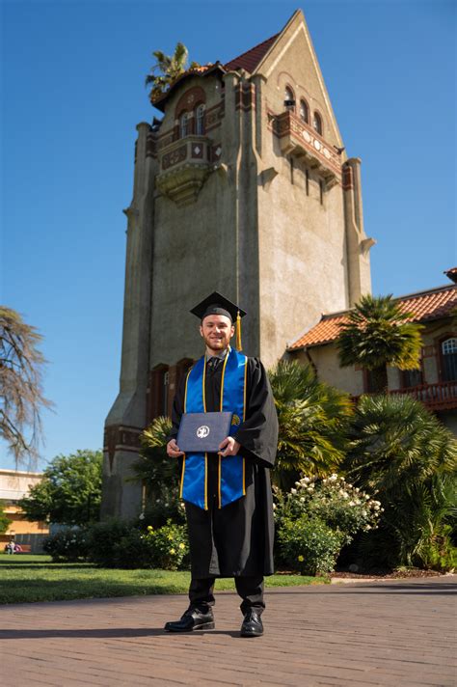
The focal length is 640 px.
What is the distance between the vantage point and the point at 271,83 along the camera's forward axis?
31.9m

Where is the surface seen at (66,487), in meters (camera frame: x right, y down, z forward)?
(-12.10, 10.74, 47.72)

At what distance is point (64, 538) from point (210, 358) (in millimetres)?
16977

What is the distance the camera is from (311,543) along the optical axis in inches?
506

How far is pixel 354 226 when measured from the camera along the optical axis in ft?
113

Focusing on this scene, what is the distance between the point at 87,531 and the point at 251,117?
2007 cm

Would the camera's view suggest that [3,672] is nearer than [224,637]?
Yes

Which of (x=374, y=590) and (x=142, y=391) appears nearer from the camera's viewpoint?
(x=374, y=590)

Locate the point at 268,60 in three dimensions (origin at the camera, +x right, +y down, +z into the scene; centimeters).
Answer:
(202, -1429, 3234)

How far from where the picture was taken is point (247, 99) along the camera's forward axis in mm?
30234

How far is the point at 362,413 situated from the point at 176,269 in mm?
16320

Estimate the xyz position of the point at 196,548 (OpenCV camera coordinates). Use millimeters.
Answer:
(-247, 1567, 4898)

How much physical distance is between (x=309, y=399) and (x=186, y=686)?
45.7ft

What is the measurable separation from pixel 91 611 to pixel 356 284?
29.6 metres

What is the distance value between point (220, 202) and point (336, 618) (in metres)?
25.8

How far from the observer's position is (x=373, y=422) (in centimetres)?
1723

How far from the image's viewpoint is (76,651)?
3744 mm

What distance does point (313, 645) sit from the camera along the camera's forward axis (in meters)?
3.95

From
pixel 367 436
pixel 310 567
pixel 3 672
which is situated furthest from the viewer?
pixel 367 436

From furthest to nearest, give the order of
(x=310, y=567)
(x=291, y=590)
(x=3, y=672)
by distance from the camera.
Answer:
(x=310, y=567)
(x=291, y=590)
(x=3, y=672)

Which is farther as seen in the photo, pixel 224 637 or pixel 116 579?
pixel 116 579

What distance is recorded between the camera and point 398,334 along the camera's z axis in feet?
70.5

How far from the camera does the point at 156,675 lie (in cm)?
308
